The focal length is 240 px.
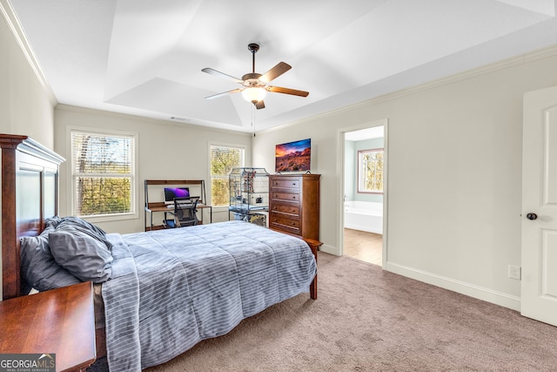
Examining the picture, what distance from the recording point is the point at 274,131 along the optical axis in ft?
17.8

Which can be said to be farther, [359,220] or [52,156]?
[359,220]

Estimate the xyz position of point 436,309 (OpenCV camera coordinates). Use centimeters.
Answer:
(158, 124, 244)

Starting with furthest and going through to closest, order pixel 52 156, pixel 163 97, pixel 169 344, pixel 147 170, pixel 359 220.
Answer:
pixel 359 220, pixel 147 170, pixel 163 97, pixel 52 156, pixel 169 344

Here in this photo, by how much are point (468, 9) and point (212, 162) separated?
15.8 feet

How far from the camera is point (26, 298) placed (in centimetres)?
128

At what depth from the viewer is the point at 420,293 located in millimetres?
2791

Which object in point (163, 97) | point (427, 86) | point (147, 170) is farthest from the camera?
point (147, 170)

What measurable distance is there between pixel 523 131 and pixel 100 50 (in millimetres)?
4153

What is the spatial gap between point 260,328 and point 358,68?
293cm

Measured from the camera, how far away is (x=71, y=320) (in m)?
1.08

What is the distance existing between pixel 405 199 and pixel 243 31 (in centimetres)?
282

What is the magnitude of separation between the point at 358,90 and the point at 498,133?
1601 millimetres

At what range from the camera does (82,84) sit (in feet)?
10.3

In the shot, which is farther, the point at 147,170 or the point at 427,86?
the point at 147,170

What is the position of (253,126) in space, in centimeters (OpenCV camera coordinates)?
(-55, -131, 539)

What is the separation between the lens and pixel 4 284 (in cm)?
128

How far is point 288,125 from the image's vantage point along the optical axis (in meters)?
5.05

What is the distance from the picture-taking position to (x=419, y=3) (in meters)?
2.03

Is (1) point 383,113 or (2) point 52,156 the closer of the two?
(2) point 52,156

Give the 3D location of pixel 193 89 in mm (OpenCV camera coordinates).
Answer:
(-1317, -1499, 3775)

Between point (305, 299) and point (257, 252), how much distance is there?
92cm

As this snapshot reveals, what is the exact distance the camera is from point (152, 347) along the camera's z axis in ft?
5.17
